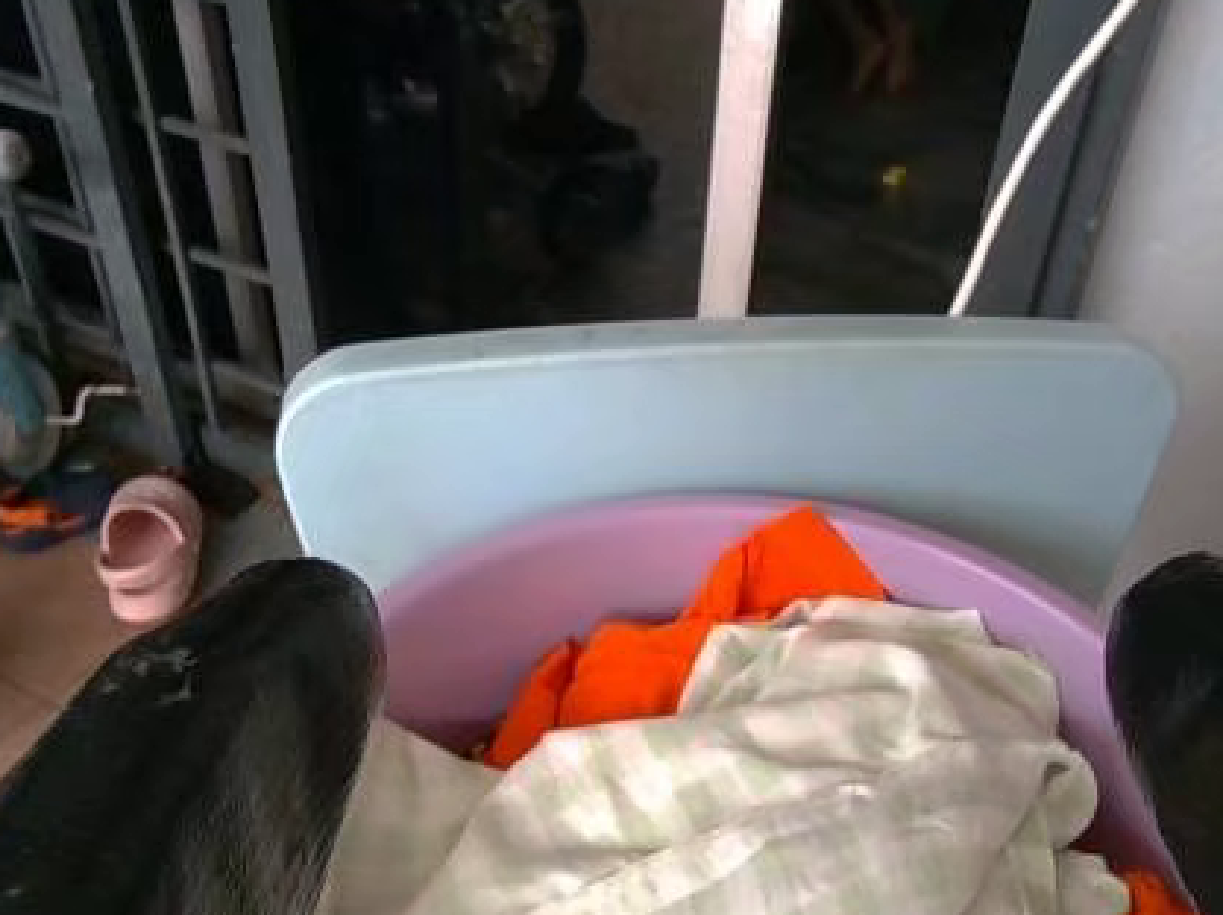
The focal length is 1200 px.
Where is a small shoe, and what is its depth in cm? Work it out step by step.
Location: (153, 517)
Edges: (102, 545), (198, 555)
Apparent span = √((198 − 102)² + (555 − 545)²) = 97 px
Real span ≈ 9.4 cm
Distance = focal length × real span ÷ apparent span = 1200 × 9.4 ÷ 97 = 116.3 cm
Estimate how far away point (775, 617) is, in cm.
46.8
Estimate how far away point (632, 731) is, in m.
0.397
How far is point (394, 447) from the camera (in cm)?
45.4
